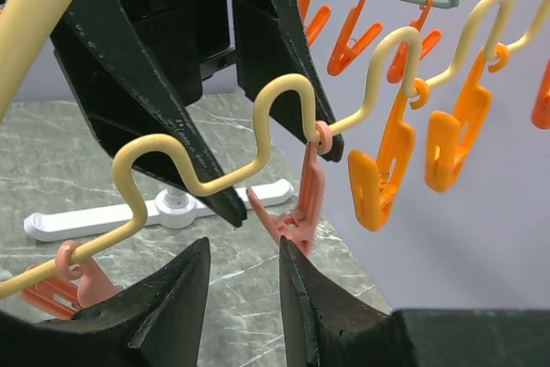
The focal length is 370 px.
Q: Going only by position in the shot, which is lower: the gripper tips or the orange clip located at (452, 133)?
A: The gripper tips
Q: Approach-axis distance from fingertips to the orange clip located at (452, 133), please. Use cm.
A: 4.8 centimetres
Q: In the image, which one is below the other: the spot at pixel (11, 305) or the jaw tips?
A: The spot at pixel (11, 305)
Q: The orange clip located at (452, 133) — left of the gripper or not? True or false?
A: False
